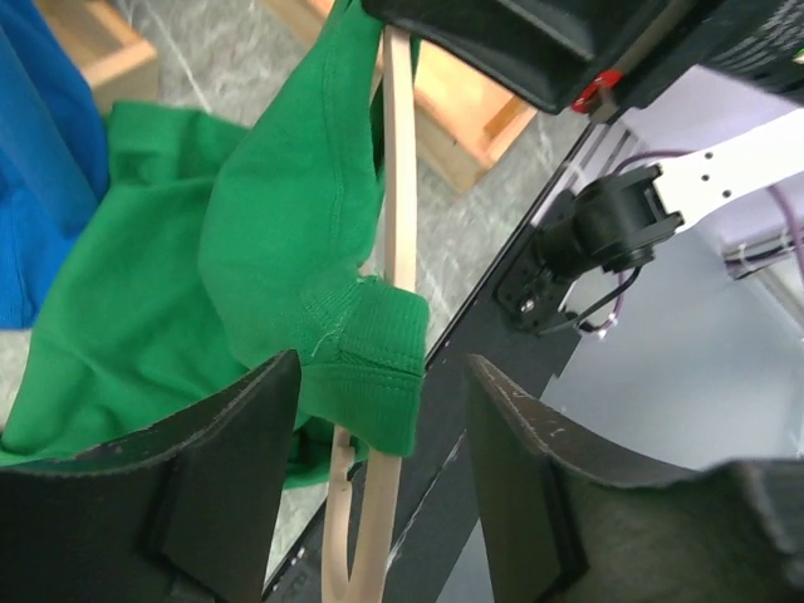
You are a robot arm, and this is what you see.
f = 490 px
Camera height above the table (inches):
15.6
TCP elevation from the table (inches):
10.3
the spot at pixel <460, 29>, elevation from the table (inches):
11.5
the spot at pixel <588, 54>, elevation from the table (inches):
12.2
